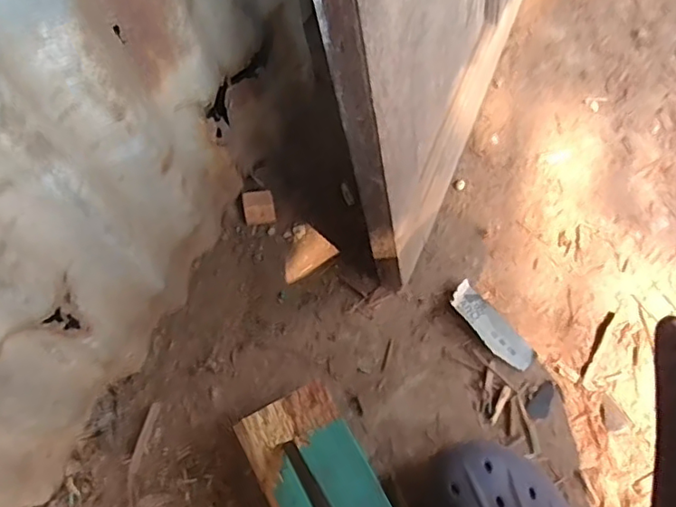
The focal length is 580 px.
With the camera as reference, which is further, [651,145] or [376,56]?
[651,145]

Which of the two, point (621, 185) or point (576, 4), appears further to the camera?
point (576, 4)

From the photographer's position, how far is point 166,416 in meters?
0.594

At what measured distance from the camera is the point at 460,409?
1.925 feet

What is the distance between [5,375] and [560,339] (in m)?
0.525

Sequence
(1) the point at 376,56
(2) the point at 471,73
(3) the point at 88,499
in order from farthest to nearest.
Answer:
(2) the point at 471,73
(3) the point at 88,499
(1) the point at 376,56

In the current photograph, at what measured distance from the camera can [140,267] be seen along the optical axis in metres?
0.518

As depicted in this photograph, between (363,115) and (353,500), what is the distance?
1.076ft

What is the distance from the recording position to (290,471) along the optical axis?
0.505m

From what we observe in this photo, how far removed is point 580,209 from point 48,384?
597mm

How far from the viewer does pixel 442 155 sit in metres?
0.643

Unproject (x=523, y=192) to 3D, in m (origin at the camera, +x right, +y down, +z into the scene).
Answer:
(0.222, -0.074, 0.706)

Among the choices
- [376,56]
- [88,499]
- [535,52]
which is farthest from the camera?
[535,52]

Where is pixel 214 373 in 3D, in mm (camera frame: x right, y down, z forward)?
(-132, 127, 606)

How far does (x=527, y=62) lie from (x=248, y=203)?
43.2 cm

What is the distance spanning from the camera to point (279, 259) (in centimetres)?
66.1

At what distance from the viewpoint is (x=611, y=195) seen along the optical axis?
2.309 ft

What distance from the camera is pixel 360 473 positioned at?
1.699 ft

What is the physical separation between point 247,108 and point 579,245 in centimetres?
40.8

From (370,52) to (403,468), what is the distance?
1.294 feet

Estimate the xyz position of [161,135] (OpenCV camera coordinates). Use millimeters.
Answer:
(-150, -100, 481)

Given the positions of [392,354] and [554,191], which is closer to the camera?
[392,354]

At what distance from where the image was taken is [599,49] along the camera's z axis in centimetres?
80.5
